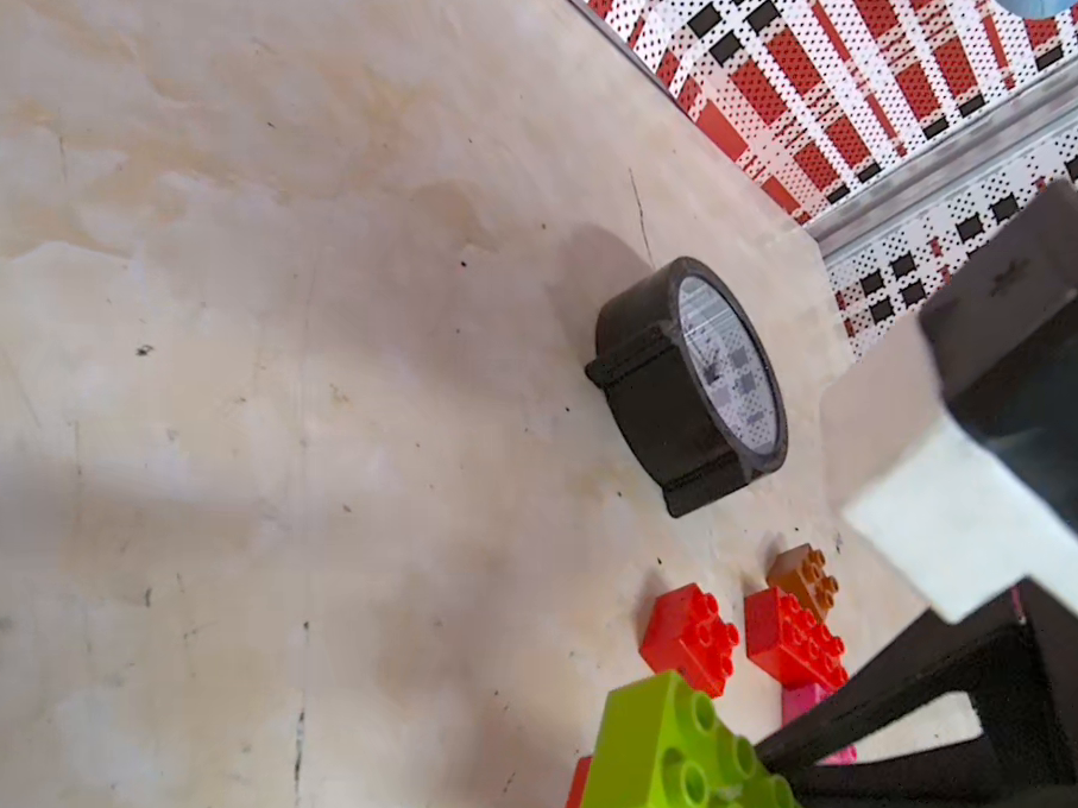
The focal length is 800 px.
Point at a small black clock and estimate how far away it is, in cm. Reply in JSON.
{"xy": [692, 386], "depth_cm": 33.7}
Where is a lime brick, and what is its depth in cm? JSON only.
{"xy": [692, 788], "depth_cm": 17.1}
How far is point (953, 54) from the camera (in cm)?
67.9
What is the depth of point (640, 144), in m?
0.492
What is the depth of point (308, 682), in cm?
19.3
